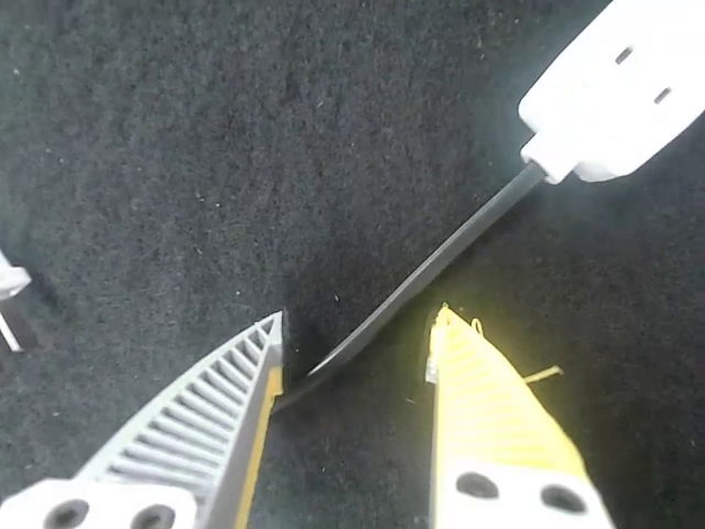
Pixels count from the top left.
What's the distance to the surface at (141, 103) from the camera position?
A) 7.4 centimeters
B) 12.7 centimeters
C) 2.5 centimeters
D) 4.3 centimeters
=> B) 12.7 centimeters
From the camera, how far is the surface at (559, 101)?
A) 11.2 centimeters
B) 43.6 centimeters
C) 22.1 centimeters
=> A) 11.2 centimeters
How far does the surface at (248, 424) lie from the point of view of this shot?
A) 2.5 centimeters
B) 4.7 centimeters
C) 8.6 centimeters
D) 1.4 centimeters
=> C) 8.6 centimeters
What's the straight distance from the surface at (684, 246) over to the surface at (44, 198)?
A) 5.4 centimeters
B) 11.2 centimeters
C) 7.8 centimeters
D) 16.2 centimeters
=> D) 16.2 centimeters
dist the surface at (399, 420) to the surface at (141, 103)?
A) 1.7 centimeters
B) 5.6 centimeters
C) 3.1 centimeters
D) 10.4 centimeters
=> D) 10.4 centimeters
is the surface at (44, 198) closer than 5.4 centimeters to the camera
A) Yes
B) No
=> B) No
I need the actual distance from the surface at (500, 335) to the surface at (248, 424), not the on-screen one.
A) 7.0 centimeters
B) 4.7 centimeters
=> A) 7.0 centimeters
